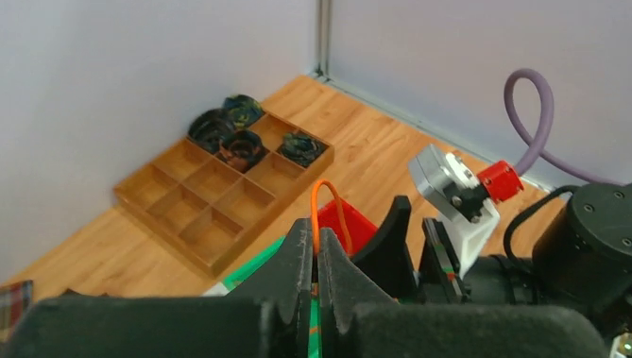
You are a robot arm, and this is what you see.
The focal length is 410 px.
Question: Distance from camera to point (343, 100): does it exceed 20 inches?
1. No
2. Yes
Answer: 2

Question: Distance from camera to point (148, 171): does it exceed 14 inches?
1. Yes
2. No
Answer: 1

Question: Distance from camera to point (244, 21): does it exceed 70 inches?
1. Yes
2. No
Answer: 2

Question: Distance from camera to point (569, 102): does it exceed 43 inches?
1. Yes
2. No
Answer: 2

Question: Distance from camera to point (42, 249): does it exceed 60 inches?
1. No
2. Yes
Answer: 1

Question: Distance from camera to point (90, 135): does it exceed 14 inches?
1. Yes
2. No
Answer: 1

